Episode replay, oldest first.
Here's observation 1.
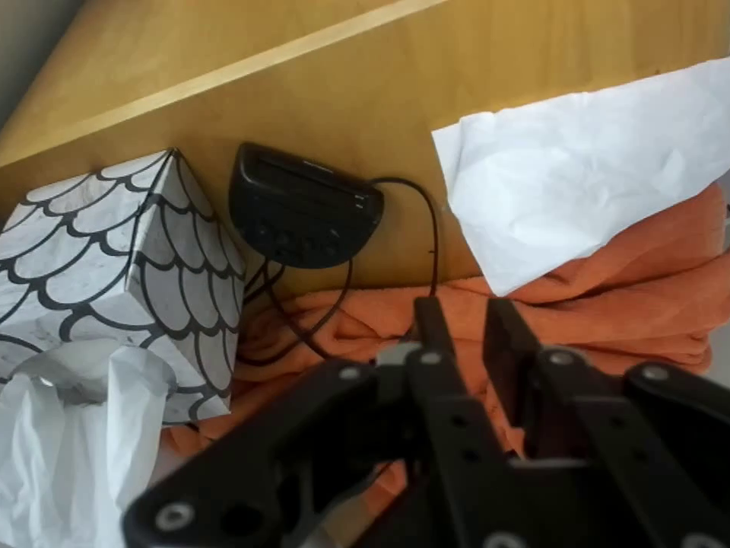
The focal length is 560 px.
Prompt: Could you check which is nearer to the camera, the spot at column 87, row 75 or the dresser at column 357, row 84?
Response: The dresser at column 357, row 84

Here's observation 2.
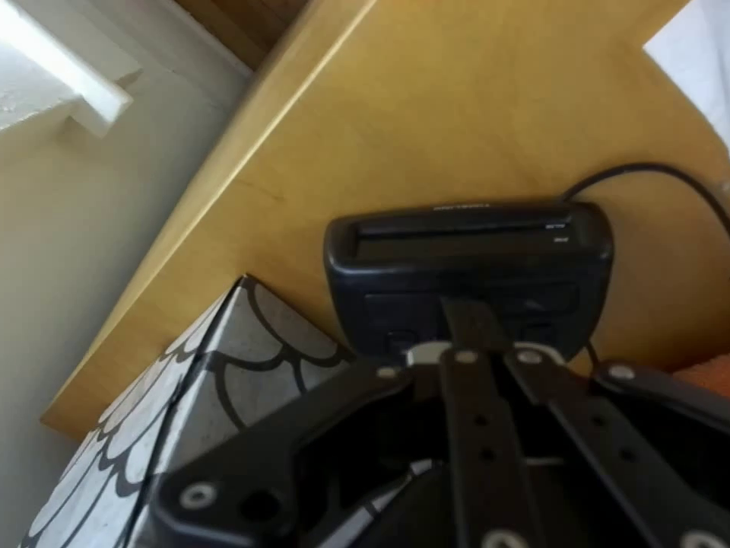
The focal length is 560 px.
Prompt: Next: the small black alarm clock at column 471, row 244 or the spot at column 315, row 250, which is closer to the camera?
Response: The small black alarm clock at column 471, row 244

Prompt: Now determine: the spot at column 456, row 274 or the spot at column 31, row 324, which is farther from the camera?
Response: The spot at column 31, row 324

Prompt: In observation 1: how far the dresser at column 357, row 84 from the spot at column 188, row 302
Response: 16.1 cm

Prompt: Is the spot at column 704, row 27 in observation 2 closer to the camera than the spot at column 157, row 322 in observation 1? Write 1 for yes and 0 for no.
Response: 1

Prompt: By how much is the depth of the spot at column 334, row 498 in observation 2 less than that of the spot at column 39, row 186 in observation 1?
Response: 26.0 cm

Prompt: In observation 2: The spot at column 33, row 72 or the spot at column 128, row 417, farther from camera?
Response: The spot at column 33, row 72

